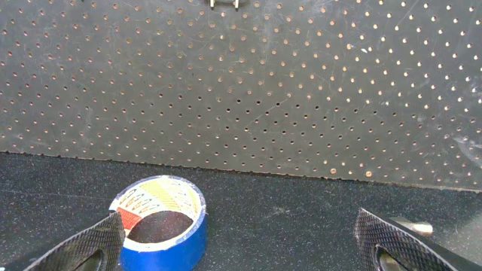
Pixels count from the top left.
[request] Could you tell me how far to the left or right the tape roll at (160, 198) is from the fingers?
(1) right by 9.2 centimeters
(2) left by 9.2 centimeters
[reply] (2) left by 9.2 centimeters
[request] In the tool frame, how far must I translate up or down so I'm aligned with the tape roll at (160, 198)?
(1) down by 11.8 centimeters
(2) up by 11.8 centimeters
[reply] (1) down by 11.8 centimeters
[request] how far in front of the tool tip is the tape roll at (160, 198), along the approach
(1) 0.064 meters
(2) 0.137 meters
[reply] (2) 0.137 meters
